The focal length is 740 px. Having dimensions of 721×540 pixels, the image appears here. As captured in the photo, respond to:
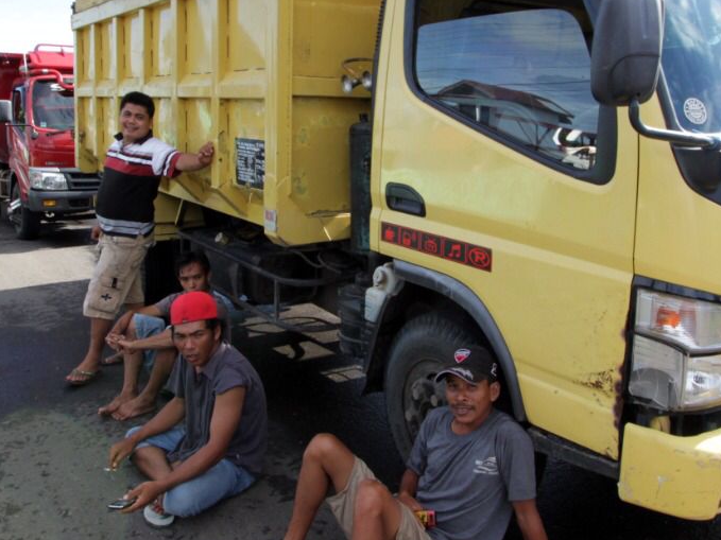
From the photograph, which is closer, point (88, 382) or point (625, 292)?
point (625, 292)

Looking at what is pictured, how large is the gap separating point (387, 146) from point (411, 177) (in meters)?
0.23

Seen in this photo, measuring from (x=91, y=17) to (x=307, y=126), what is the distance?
345 cm

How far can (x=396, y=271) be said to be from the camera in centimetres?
331

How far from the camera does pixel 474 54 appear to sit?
3005mm

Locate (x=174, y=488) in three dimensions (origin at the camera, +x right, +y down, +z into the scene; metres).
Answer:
(-0.82, 0.96, 3.18)

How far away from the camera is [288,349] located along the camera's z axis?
5660 millimetres

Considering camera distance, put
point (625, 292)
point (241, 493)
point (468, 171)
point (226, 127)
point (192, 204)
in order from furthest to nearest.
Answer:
point (192, 204)
point (226, 127)
point (241, 493)
point (468, 171)
point (625, 292)

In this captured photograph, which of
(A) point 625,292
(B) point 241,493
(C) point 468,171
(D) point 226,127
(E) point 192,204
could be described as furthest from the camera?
(E) point 192,204

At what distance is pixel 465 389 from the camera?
2.68 meters

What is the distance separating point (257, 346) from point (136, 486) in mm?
2282

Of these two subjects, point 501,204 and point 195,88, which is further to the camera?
point 195,88

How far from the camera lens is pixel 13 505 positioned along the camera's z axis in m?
3.30

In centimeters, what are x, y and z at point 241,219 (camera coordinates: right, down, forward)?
(-77, -33, 469)

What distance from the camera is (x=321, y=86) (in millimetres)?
3763

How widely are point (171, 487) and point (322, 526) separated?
2.25 ft

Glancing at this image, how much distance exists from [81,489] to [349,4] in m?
2.80

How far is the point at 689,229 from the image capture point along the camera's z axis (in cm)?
232

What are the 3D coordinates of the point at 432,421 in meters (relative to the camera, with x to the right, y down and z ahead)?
(0.27, 0.58, 2.91)

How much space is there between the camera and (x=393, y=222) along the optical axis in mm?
3334

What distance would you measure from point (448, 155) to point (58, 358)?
3674 millimetres

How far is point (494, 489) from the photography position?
2735 millimetres

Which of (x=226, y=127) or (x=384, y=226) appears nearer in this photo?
(x=384, y=226)
